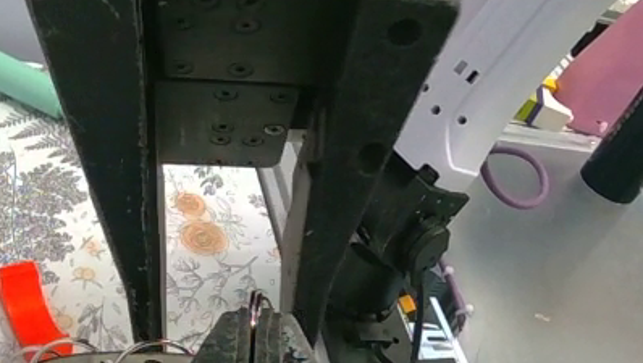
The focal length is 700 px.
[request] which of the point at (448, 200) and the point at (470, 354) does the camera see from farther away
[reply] The point at (470, 354).
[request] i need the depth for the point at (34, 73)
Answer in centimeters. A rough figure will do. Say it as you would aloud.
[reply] Sixty-one centimetres.
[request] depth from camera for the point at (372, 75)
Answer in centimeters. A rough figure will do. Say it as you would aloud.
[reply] Fifteen centimetres.
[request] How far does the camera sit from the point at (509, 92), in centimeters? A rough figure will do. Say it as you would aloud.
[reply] Forty-four centimetres.
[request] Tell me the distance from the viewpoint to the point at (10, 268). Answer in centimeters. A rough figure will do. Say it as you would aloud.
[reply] Forty-five centimetres.
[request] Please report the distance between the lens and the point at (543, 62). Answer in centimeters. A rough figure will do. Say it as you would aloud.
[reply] Forty-four centimetres.
